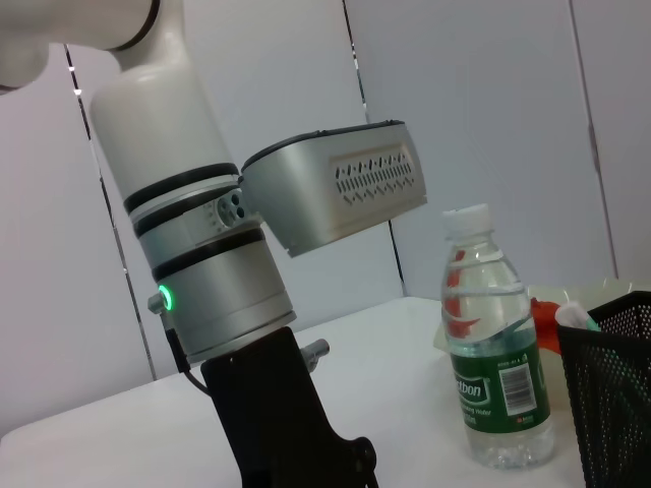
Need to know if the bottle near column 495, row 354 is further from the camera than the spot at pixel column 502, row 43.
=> no
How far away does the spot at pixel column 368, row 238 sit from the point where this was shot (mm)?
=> 975 mm
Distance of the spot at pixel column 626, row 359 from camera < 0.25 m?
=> no
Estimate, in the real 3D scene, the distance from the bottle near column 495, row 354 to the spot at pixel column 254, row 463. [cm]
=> 17.8 cm
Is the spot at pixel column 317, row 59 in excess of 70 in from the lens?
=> no
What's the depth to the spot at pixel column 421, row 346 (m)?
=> 0.733 m
